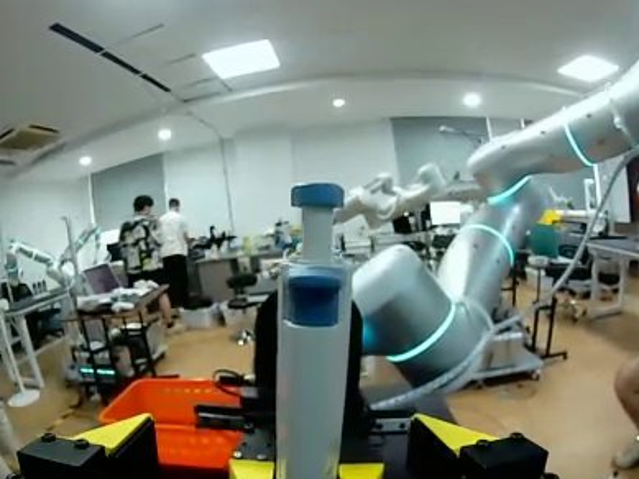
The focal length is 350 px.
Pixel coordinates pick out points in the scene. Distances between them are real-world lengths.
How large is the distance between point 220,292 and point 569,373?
365.4 cm

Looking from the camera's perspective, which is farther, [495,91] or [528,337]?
[495,91]

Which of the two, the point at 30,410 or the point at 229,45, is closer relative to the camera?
the point at 30,410

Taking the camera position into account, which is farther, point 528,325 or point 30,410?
point 528,325

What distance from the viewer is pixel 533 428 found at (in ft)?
4.461

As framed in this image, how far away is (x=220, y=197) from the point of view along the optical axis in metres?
5.405

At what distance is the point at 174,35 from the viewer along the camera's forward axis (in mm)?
2182

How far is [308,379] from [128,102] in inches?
157.77

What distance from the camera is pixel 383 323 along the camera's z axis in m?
0.348

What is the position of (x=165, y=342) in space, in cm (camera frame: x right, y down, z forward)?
(-151.8, 99.1, 309.4)

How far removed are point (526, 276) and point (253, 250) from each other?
365.5 cm

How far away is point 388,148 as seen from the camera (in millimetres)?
5285

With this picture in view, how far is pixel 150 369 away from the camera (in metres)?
2.333

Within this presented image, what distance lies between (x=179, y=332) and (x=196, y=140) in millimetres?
3049

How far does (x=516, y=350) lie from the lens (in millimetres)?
1886

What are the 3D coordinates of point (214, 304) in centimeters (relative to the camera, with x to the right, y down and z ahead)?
(-119.7, 73.1, 381.0)

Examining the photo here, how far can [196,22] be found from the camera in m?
2.095

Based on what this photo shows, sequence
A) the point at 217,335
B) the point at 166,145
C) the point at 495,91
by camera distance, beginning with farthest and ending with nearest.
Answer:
the point at 166,145, the point at 495,91, the point at 217,335

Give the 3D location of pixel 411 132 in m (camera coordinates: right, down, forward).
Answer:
(1.480, -1.738, 5.275)

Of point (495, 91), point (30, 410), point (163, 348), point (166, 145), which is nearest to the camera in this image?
point (30, 410)

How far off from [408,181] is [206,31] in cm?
380.3

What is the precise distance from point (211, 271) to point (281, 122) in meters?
2.439

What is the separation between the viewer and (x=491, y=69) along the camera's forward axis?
3409 millimetres
